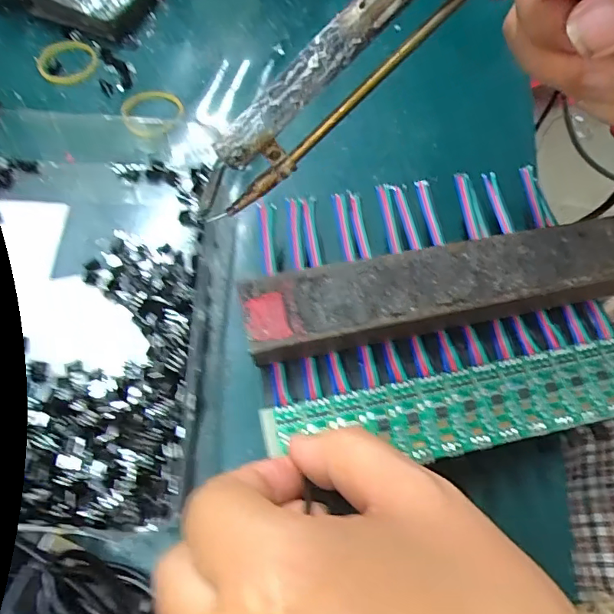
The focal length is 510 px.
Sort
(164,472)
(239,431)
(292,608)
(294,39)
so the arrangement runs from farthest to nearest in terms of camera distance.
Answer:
1. (294,39)
2. (239,431)
3. (164,472)
4. (292,608)

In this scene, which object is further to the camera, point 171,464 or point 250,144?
point 171,464

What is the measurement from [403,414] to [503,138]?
18.6cm

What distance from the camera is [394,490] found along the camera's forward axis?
14.0 cm

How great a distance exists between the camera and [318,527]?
119 mm

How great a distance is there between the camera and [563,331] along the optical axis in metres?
0.223

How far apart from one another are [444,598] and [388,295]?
115 mm

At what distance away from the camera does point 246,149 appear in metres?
0.167

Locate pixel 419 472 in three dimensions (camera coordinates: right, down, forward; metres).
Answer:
(0.032, 0.047, 0.143)

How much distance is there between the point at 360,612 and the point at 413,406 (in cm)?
10.5

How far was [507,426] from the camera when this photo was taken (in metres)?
0.199

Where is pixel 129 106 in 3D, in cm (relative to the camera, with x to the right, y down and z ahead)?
(-10.0, -11.3, 28.5)

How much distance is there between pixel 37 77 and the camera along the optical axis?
0.295 m

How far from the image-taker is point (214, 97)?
0.968ft

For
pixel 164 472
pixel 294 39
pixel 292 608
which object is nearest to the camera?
pixel 292 608

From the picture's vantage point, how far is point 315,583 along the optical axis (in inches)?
4.22

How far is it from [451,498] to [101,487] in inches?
5.05

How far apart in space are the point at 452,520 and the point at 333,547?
3.6cm

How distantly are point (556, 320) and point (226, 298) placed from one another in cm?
15.0

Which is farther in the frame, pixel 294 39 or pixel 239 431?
pixel 294 39

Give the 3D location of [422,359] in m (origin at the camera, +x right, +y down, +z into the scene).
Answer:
(0.049, 0.022, 0.214)

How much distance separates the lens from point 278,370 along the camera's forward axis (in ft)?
0.675
